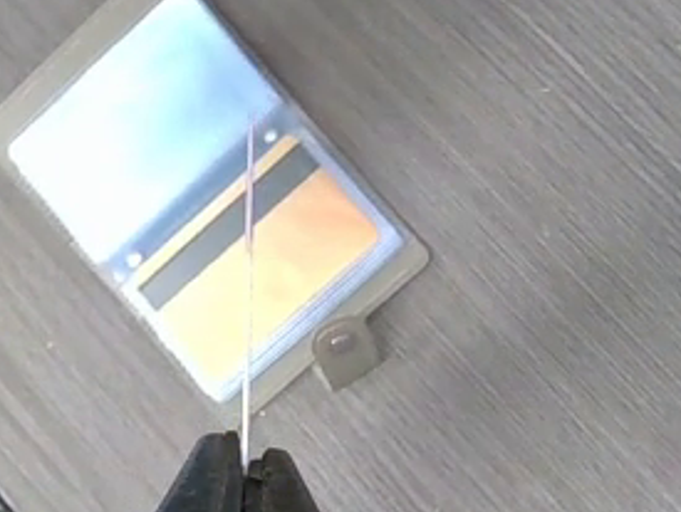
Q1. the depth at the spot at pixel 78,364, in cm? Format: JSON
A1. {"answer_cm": 39}

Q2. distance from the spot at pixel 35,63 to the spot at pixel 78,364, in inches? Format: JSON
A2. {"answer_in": 5}

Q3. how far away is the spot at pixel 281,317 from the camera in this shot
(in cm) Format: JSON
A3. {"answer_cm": 37}

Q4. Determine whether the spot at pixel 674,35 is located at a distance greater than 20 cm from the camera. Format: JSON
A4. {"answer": true}

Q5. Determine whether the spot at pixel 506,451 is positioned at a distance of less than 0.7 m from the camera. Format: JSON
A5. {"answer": true}

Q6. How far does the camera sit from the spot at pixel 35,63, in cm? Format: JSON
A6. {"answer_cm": 40}

